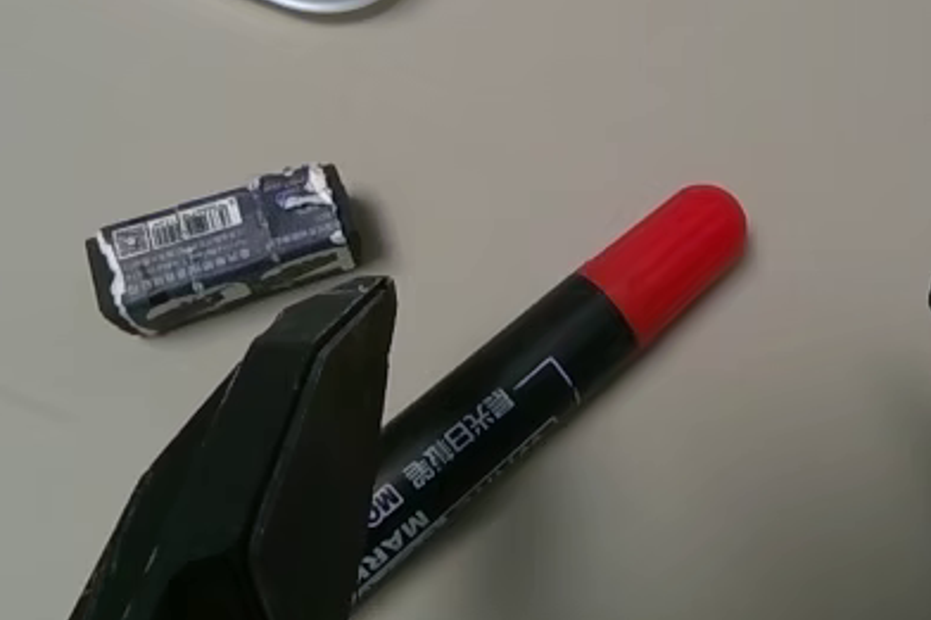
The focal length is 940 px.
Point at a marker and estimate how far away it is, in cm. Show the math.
Position in the image: (502, 400)
Opposite edges: (489, 340), (562, 421)
Size in pixels = √((562 − 489)² + (421 − 340)²) = 109 px
True size ≈ 1.8 cm
Depth = focal length × true size ÷ size in pixels = 940 × 1.8 ÷ 109 = 15.5 cm
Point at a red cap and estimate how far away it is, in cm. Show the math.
Position in the image: (687, 243)
Opposite edges: (644, 219), (702, 291)
Size in pixels = √((702 − 644)² + (291 − 219)²) = 92 px
True size ≈ 1.7 cm
Depth = focal length × true size ÷ size in pixels = 940 × 1.7 ÷ 92 = 17.4 cm
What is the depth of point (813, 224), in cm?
17.7
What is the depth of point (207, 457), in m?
0.083
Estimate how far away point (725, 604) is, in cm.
15.2
